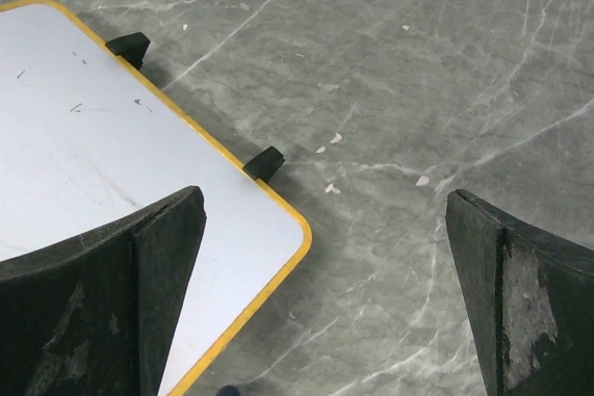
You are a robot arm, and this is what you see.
The approach depth from the fingertips to the whiteboard at pixel [96, 147] is about 90 mm.
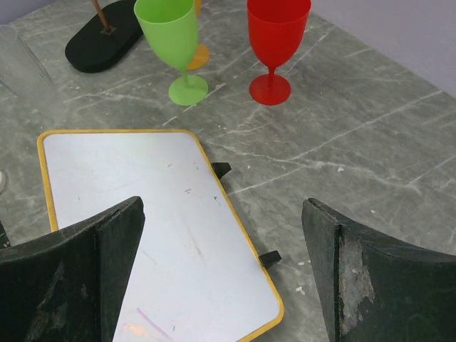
The approach depth from the fingertips to the small whiteboard at pixel [200, 288] is about 8 mm.
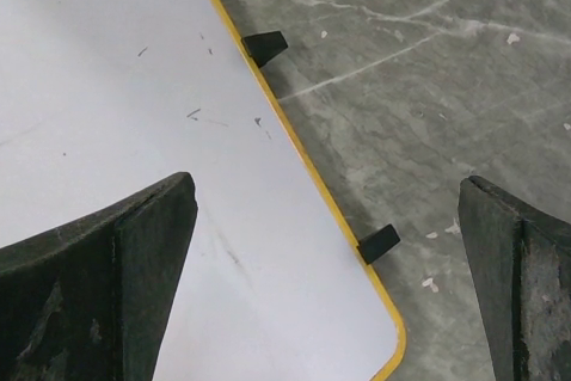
The approach depth from the fingertips to the small whiteboard at pixel [105, 79] is about 94 mm.
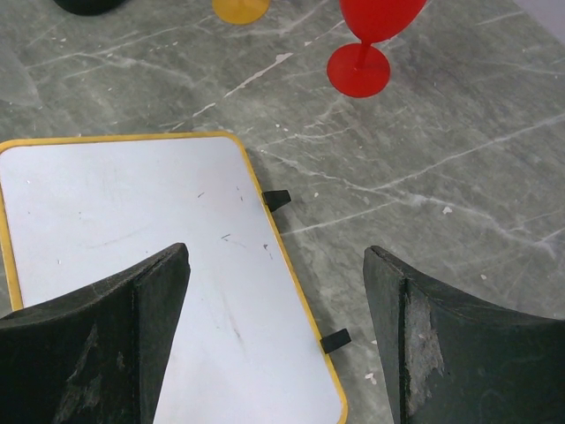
The approach depth from the fingertips to the stem at pixel [362, 56] is about 295 mm.
